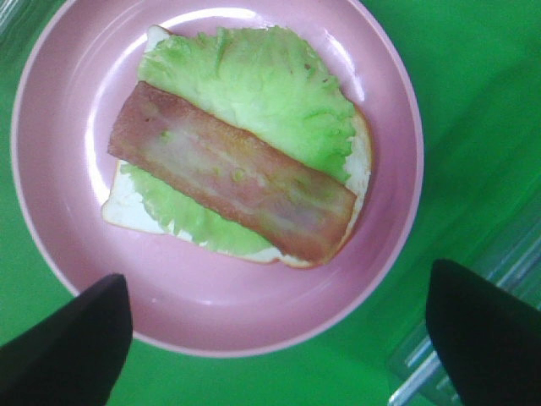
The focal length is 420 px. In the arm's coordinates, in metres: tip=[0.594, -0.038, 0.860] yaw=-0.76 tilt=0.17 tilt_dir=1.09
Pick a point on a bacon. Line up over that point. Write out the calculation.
Bacon: at (211, 160)
Where the gripper would land: (275, 210)
Error right in the picture ≈ -0.033 m
Error up in the picture ≈ 0.025 m
Picture right, in the arm's axes = (cos(yaw), sin(yaw)) = (cos(-0.76), sin(-0.76)) = (0.725, -0.689)
Picture up, in the arm's axes = (-sin(yaw), cos(yaw)) = (0.689, 0.725)
Move = error right × picture right + error up × picture up = -0.033 × (0.725, -0.689) + 0.025 × (0.689, 0.725) = (-0.007, 0.041) m
Target = tip + move = (0.594, -0.038) + (-0.007, 0.041) = (0.587, 0.003) m
Length of the move = √((-0.007)² + 0.041²) = 0.042 m
Lined up before moving (within 0.02 m)? 0.042 ≥ 0.02, so no
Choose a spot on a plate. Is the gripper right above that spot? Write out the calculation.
Plate: at (204, 304)
Where the gripper would land: (275, 210)
Error right in the picture ≈ -0.040 m
Error up in the picture ≈ -0.062 m
Picture right, in the arm's axes = (cos(yaw), sin(yaw)) = (cos(-0.76), sin(-0.76)) = (0.725, -0.689)
Picture up, in the arm's axes = (-sin(yaw), cos(yaw)) = (0.689, 0.725)
Move = error right × picture right + error up × picture up = -0.040 × (0.725, -0.689) + (-0.062) × (0.689, 0.725) = (-0.072, -0.017) m
Target = tip + move = (0.594, -0.038) + (-0.072, -0.017) = (0.522, -0.055) m
Length of the move = √((-0.072)² + (-0.017)²) = 0.074 m
Lined up (within 0.02 m)? 0.074 ≥ 0.02, so no
